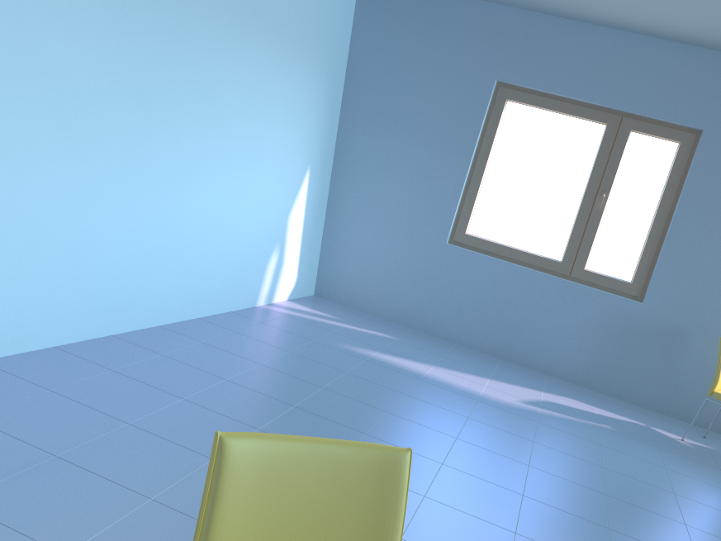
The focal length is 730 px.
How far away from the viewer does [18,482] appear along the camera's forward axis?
2.08 metres

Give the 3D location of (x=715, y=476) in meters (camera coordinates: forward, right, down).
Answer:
(4.08, 1.98, 1.15)

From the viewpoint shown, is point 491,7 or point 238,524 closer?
point 238,524

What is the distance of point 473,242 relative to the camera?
5.60 meters

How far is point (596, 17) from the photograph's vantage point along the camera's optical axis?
5021 millimetres

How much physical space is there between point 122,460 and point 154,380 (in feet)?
2.57

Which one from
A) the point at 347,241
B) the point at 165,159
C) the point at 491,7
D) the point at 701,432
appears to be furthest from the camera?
the point at 347,241

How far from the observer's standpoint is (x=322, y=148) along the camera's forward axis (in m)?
5.54

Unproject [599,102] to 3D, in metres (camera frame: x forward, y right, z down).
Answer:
(5.23, 1.70, -1.19)

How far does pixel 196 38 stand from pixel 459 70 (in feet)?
8.14

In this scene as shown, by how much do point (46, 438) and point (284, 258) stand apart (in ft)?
9.58

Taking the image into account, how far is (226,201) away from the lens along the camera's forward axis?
419 centimetres

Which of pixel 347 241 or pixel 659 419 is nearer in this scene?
pixel 659 419

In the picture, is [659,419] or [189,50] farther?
[659,419]

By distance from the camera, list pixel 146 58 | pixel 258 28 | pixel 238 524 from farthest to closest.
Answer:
pixel 258 28
pixel 146 58
pixel 238 524

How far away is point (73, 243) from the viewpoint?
3.11 m

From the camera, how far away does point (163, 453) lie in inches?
98.4

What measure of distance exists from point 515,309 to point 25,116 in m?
3.79

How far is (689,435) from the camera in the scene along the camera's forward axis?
484 centimetres

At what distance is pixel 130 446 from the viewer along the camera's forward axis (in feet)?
8.15

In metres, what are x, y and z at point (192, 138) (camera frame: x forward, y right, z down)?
(3.71, -0.85, -0.67)

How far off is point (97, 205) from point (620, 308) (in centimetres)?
372

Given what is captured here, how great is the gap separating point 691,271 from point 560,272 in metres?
0.88
